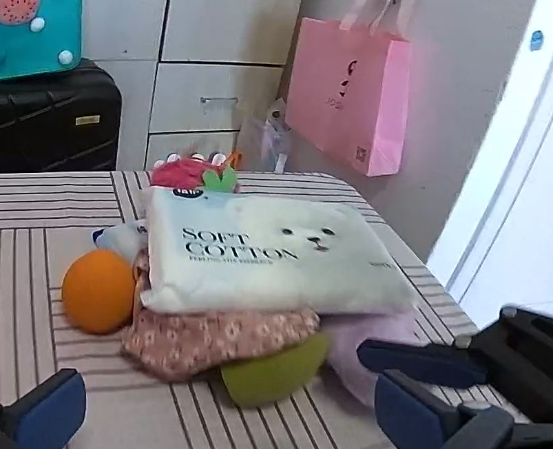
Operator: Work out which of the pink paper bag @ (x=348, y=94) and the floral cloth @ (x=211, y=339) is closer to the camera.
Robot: The floral cloth is closest.
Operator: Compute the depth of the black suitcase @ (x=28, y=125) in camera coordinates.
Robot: Looks like 81.3 cm.
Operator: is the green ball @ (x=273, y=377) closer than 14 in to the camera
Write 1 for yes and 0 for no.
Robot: 1
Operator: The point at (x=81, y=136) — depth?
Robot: That's 88.9 cm.
